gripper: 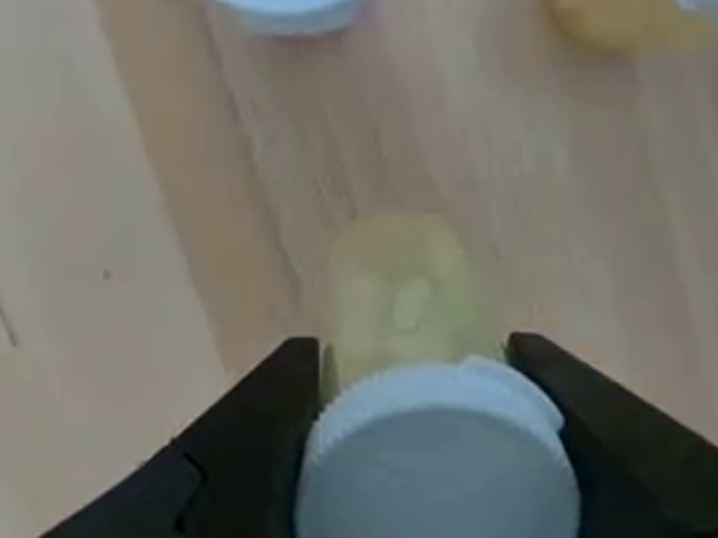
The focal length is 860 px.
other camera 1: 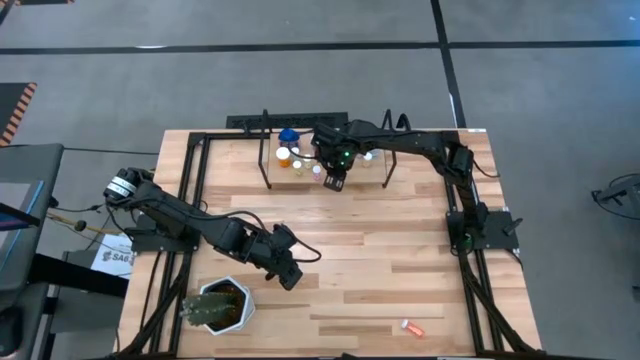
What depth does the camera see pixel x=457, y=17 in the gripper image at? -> 140 mm
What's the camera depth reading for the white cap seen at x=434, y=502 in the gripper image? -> 79 mm
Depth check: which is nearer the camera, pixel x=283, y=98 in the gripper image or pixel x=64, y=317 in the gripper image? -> Pixel x=283, y=98 in the gripper image
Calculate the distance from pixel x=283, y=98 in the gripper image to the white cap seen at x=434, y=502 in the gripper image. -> 82 mm
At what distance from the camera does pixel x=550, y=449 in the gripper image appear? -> 79 mm
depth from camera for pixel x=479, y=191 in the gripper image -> 146 mm
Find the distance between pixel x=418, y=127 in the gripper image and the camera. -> 143 mm
